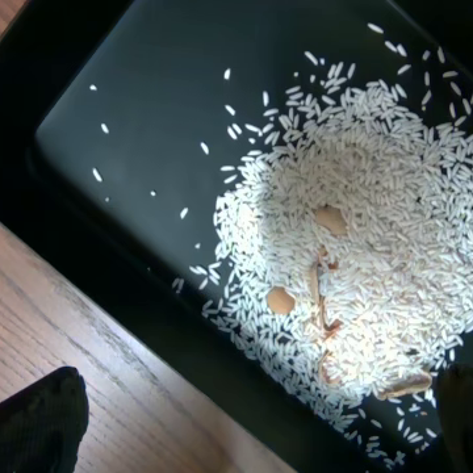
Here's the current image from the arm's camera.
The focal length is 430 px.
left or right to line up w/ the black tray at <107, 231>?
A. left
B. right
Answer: A
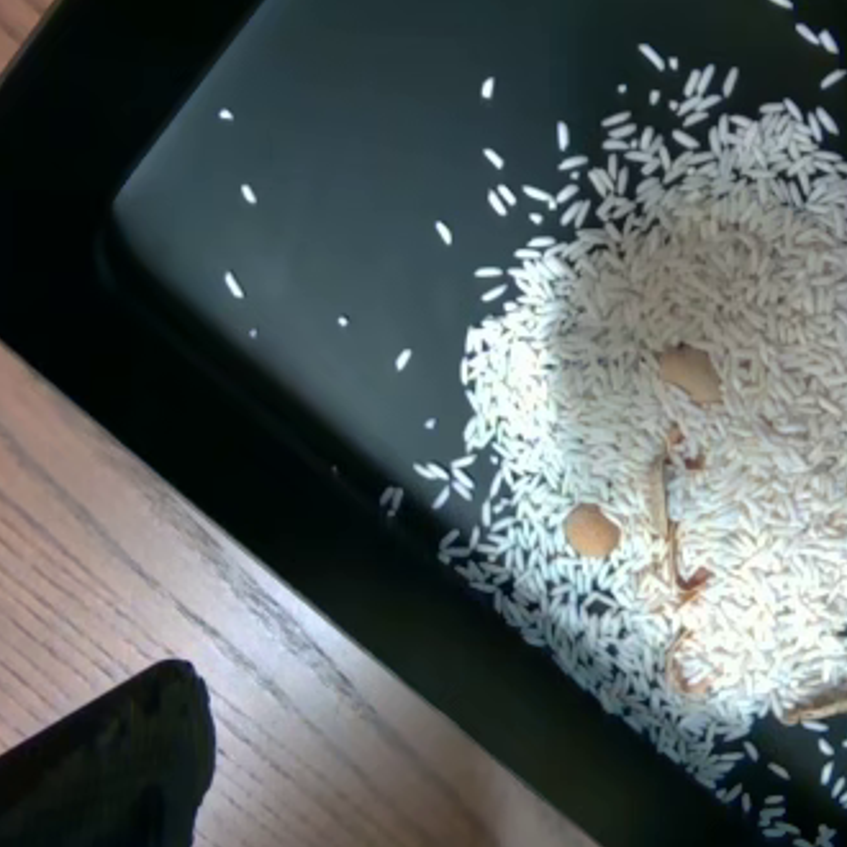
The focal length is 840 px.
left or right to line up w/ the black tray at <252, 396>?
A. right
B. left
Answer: B
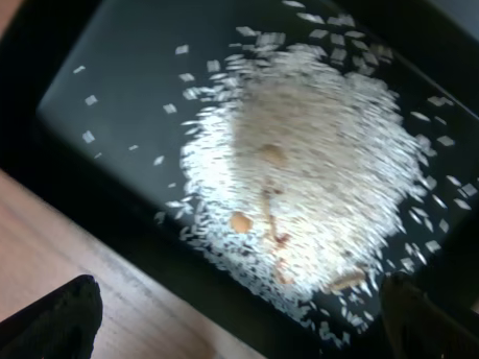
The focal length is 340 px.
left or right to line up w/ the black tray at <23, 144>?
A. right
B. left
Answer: B
